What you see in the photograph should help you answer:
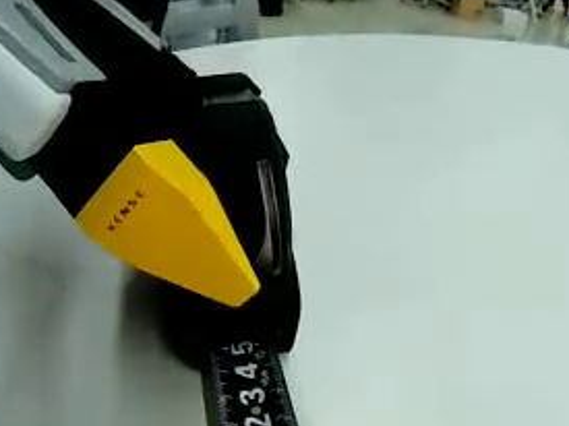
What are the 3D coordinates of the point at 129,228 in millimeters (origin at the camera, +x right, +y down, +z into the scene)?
(-41, 4, 110)

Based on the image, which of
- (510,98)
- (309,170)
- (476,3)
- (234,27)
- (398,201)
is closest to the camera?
(398,201)

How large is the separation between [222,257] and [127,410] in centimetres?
7.4

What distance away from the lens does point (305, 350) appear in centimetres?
16.0

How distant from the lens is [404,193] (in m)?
0.239

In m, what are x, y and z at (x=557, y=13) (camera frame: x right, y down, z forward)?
(3.104, -2.325, 3.913)

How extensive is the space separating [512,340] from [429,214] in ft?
0.279

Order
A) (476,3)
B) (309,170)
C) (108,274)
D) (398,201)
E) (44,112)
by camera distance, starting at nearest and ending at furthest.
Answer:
(44,112), (108,274), (398,201), (309,170), (476,3)

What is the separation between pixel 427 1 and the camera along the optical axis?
4.190 meters

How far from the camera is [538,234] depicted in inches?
8.22

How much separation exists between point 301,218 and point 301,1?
454.4 centimetres

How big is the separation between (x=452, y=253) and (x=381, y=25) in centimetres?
366.5

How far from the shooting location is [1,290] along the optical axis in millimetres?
188

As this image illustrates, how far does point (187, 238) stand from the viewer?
0.374 feet

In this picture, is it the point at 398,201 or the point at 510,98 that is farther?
the point at 510,98

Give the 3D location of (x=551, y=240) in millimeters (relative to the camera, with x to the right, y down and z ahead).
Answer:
(144, 13, 204)

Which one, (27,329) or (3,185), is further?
(3,185)

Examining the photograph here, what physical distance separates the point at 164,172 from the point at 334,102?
25.5 centimetres

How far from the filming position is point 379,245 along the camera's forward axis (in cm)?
20.6

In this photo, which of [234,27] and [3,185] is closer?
[3,185]

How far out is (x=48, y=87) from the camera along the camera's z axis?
0.097m

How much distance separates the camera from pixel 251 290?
125 mm

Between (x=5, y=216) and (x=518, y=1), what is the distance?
207.46 inches
